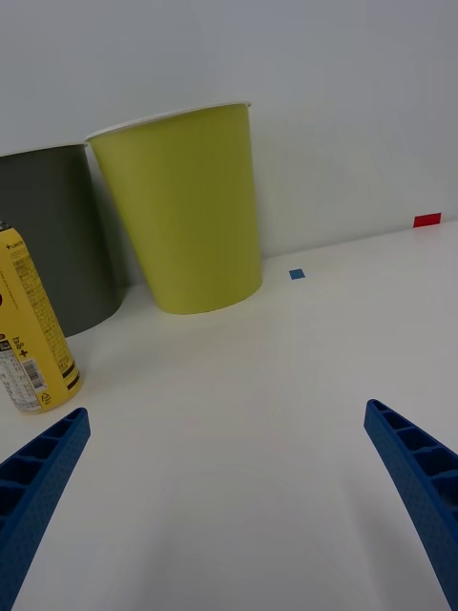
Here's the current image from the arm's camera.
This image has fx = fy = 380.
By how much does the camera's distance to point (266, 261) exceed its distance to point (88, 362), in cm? Roughly 19.9 centimeters.
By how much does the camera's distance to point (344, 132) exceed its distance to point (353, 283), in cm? Roughly 9.3 centimeters.
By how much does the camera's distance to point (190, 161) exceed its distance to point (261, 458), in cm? Roughly 15.0 centimeters.
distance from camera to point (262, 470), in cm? Roughly 23.6 centimeters.
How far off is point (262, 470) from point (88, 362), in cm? Roughly 25.9 centimeters.
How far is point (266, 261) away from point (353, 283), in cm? Roughly 18.0 centimeters.
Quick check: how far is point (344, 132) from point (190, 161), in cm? Roughly 29.8 centimeters.
